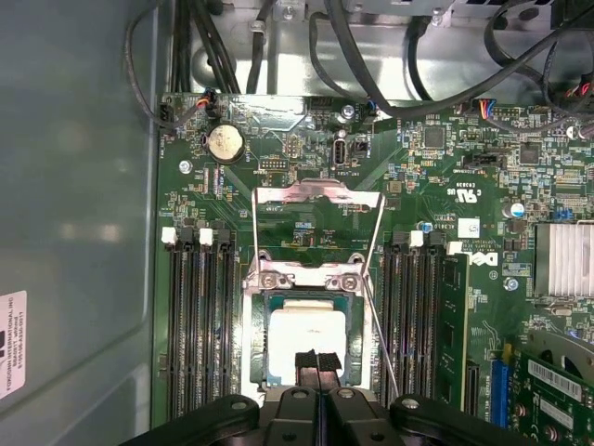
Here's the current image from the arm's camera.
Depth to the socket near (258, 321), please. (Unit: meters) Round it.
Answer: I'd estimate 0.22 m.
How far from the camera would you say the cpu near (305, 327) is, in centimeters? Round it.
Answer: That's 21 cm.
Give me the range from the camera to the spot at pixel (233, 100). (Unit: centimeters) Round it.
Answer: Looks like 22 cm.
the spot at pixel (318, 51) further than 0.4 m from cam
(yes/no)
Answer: no
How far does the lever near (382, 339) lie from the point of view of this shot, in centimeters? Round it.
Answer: The lever near (382, 339) sits about 22 cm away.
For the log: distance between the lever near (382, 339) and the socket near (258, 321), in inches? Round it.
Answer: About 3 in, straight-line.
